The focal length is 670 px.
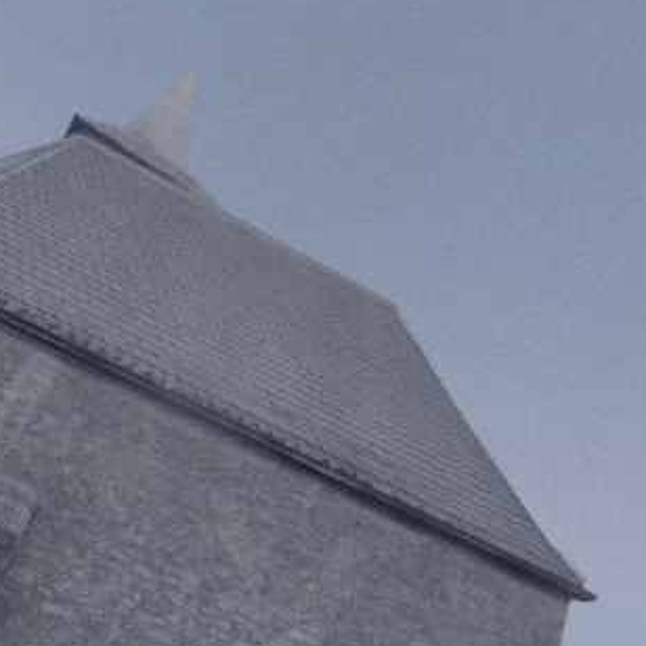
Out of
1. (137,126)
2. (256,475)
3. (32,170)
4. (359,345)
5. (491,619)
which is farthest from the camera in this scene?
(137,126)

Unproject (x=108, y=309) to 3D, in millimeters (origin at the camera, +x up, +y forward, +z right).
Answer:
(163, 8529, -2812)

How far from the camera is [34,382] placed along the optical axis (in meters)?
7.34

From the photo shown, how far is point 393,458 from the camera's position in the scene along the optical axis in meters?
9.28

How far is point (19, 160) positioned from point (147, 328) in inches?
167

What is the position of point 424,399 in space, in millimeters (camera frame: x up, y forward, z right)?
(-1298, 11231, 1638)

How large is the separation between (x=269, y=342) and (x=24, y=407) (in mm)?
3858

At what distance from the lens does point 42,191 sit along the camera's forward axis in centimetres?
1000

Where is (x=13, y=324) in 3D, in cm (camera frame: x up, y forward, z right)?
(-2, 732, -352)

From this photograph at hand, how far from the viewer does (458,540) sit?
8.60 m

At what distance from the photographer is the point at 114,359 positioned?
7.58 m

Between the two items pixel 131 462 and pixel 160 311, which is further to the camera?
pixel 160 311

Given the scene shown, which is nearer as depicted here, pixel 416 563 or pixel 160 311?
pixel 416 563

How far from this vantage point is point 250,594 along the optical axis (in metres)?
7.50

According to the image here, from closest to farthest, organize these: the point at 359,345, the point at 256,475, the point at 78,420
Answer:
1. the point at 78,420
2. the point at 256,475
3. the point at 359,345

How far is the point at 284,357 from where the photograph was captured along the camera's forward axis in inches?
391

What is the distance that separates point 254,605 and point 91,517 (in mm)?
2134

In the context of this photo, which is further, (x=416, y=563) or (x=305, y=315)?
(x=305, y=315)

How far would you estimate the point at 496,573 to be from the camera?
28.9 ft

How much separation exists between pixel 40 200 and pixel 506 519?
26.9 feet

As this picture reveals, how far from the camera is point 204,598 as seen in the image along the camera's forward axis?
728 centimetres

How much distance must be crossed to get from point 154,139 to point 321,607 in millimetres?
14788

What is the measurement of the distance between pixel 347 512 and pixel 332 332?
3.76 metres
